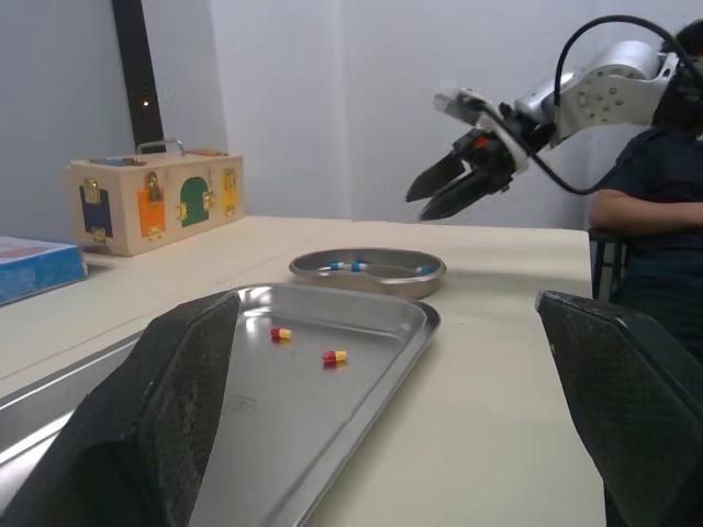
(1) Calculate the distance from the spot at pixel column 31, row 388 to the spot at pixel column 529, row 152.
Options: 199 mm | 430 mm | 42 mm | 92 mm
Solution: 430 mm
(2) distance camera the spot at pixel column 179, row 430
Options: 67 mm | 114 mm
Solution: 67 mm
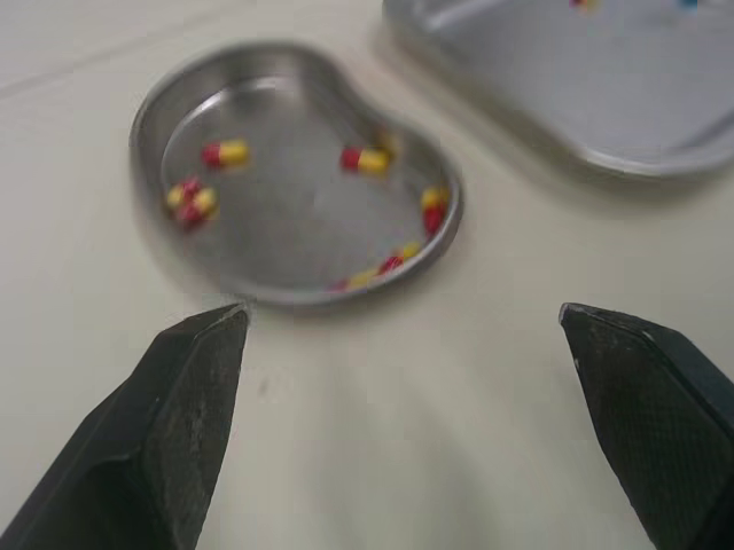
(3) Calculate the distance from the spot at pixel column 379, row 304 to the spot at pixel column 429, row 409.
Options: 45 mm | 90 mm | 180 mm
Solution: 45 mm
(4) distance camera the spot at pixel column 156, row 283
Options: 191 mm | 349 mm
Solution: 191 mm
